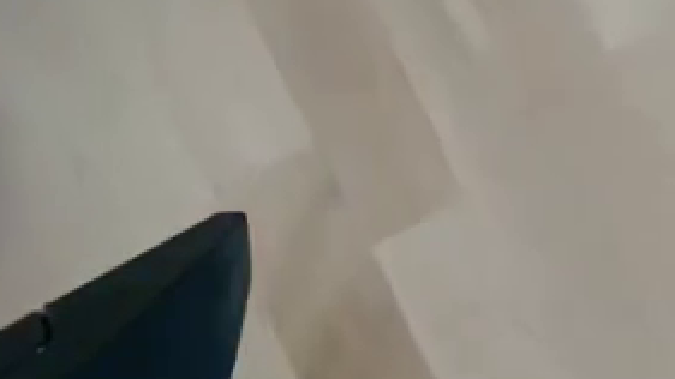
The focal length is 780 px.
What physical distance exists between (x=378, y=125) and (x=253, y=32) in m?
0.067

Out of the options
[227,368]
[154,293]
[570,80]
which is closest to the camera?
[154,293]

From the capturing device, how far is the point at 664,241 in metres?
0.339

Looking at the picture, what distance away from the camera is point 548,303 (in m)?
0.329

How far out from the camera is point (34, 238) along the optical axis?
1.033 ft

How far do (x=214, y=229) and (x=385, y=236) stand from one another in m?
0.229

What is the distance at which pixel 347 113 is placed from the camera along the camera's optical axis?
0.335 meters

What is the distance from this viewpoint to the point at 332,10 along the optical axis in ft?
1.122

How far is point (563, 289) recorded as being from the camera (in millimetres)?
331

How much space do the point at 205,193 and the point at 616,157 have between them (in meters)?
0.180

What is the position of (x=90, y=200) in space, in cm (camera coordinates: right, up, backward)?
(-9.6, -0.3, -31.9)

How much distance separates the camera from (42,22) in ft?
1.080

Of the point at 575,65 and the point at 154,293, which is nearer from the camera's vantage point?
the point at 154,293

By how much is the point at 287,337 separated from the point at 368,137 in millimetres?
88

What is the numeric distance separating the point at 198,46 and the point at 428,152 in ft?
0.354

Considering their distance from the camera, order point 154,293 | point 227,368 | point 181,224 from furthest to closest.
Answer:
point 181,224 > point 227,368 > point 154,293

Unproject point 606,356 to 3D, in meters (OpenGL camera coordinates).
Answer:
(0.114, -0.071, -0.328)

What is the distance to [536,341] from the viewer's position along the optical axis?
1.070 feet

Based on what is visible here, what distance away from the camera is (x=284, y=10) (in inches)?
13.39

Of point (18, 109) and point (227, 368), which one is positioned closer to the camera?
point (227, 368)

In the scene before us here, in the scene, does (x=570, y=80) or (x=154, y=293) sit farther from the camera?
(x=570, y=80)

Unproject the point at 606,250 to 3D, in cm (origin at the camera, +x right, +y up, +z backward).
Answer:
(11.8, -2.7, -33.5)

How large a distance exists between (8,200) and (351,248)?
134 mm
